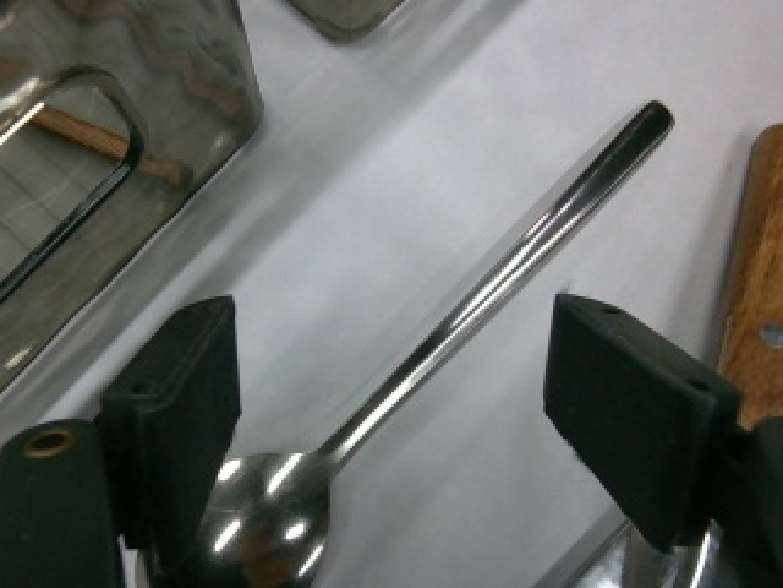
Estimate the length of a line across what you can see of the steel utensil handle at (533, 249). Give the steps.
Actual span ~ 13.1 cm
Edge pixels: (333, 461), (666, 109)
Apparent span = sqrt((666 - 333)**2 + (461 - 109)**2) = 485 px
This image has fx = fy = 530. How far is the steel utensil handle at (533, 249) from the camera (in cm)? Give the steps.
Distance from the camera = focal length * actual span / apparent span = 530 * 13.1 / 485 = 14.3 cm
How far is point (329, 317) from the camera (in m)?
0.14
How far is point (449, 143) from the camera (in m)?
0.15
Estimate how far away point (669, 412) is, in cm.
6.6
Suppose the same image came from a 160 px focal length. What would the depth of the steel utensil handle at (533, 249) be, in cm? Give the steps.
Distance from the camera = focal length * actual span / apparent span = 160 * 13.1 / 485 = 4.3 cm
